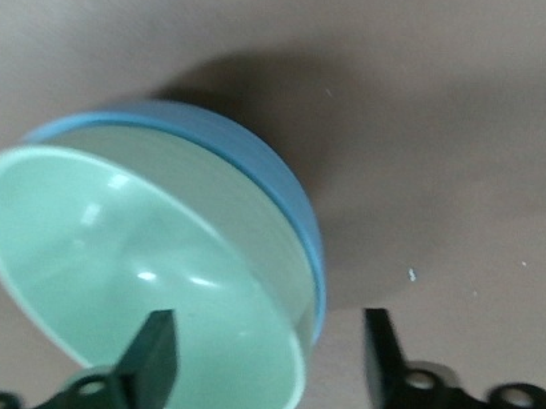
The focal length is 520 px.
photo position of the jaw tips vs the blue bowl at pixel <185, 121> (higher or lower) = lower
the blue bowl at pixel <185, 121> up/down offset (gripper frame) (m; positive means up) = 0.07
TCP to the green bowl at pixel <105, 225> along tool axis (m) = 0.06
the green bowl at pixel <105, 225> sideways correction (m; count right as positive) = -0.08
